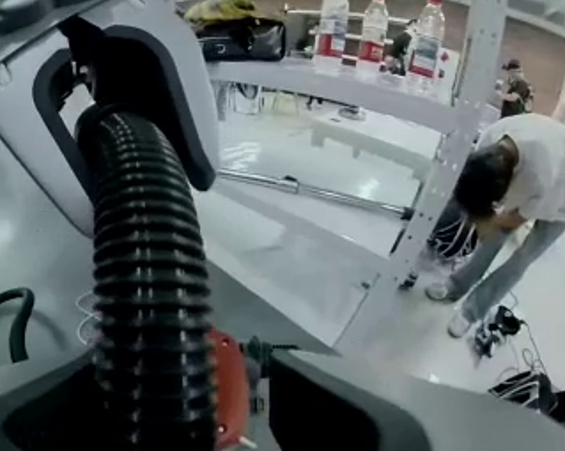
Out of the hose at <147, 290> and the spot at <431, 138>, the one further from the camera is the spot at <431, 138>.
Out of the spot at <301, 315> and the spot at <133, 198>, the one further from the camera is the spot at <301, 315>.
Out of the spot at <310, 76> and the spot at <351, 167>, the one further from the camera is the spot at <351, 167>.
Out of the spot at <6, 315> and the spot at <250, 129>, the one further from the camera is the spot at <250, 129>.
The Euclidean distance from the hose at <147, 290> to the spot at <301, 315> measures 106.3 cm.
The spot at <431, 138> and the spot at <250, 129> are 91.6 cm apart.
